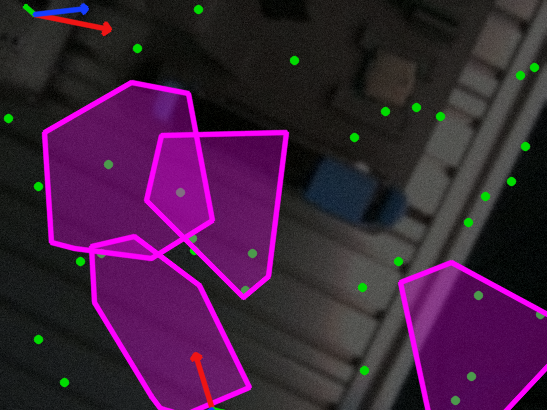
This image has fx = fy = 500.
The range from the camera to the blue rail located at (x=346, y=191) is 0.212 metres.
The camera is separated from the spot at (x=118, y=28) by 0.382 metres.
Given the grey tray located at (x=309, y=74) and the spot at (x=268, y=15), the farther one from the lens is the grey tray located at (x=309, y=74).
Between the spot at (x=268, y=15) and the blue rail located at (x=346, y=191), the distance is 0.086 metres.
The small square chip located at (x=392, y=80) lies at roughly 0.342 metres from the camera.
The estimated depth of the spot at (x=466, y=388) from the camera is 1.198 metres.
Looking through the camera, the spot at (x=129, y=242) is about 0.394 metres away.
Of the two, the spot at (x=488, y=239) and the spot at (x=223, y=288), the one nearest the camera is the spot at (x=223, y=288).
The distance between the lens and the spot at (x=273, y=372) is 0.388 metres.
